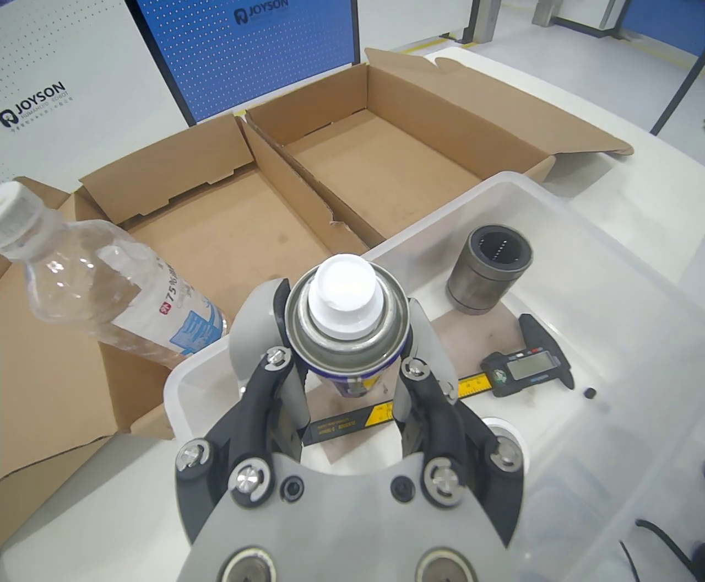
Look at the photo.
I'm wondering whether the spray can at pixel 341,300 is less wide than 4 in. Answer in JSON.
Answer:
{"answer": true}
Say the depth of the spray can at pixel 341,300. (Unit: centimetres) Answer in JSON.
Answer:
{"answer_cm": 8.6}
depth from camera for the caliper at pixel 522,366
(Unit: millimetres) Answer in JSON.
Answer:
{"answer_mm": 215}
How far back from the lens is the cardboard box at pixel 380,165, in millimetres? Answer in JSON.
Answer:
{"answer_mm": 371}
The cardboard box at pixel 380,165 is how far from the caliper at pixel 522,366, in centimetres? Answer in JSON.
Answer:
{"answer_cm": 31.0}
